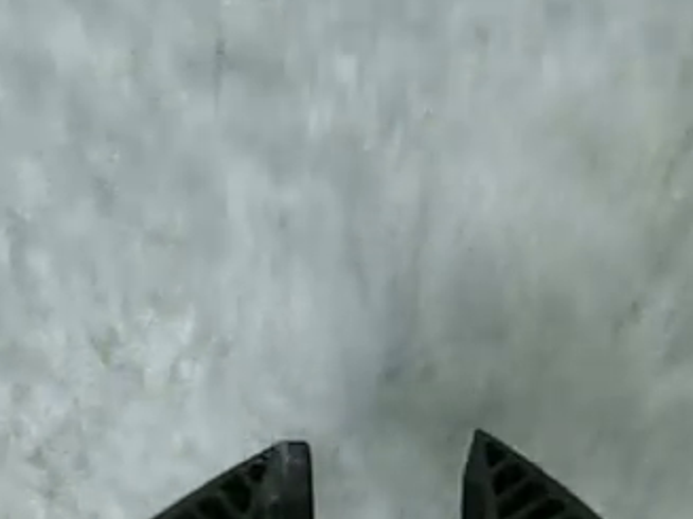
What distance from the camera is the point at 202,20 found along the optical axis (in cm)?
12.3

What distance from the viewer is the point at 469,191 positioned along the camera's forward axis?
0.430 feet

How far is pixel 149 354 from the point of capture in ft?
0.447

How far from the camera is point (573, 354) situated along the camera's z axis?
0.455 ft

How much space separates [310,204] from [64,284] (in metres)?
0.036

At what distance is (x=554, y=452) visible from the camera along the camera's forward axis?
14.4cm

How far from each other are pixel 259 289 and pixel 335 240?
13 millimetres

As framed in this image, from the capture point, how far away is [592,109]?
12.9cm

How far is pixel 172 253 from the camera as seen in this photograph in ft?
0.432

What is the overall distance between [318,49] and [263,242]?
27 millimetres

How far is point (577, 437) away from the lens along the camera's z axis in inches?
5.63

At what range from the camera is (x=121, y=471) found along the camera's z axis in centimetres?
14.2

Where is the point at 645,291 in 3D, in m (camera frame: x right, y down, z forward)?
(0.042, 0.005, 0.137)

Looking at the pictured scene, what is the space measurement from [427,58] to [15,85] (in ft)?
0.172

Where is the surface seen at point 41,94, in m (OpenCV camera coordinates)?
(-0.039, -0.021, 0.125)

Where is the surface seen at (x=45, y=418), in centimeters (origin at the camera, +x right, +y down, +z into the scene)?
(-4.4, 2.3, 13.9)

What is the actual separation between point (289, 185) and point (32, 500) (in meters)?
0.062

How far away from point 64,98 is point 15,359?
0.124 feet
